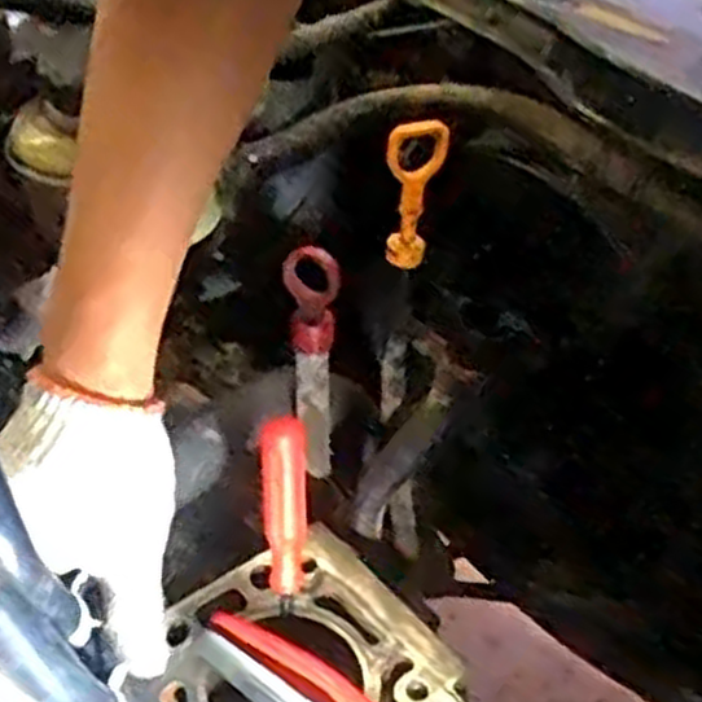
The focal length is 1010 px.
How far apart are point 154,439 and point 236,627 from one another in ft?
0.396

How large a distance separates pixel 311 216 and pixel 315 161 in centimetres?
3.7

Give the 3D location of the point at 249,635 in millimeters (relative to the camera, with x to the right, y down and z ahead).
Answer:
(-53, 149, 520)

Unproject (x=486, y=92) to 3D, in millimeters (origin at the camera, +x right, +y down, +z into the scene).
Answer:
(89, -170, 688)

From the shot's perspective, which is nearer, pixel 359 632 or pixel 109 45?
pixel 109 45

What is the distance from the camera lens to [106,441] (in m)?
0.455

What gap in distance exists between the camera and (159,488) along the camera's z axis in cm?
46.4

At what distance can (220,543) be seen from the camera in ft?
2.015

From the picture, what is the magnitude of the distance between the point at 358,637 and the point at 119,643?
14.9cm

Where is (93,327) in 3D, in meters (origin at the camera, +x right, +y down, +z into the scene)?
(-0.113, -0.010, 0.447)

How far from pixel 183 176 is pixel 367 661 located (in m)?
0.265

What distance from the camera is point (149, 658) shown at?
436mm

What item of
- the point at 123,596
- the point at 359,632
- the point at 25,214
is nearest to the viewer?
the point at 123,596

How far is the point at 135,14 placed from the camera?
45.2 centimetres

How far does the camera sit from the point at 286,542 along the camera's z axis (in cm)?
52.6

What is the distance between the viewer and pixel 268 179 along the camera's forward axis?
70.1 centimetres

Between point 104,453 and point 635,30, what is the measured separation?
0.439m

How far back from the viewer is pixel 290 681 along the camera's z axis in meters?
0.505

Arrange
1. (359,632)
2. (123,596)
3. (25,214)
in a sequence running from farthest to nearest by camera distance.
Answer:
(25,214)
(359,632)
(123,596)

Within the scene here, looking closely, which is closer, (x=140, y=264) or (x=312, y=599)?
(x=140, y=264)

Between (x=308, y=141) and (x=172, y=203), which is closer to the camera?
(x=172, y=203)

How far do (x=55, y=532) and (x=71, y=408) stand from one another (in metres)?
0.056

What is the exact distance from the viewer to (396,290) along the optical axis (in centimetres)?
70.7
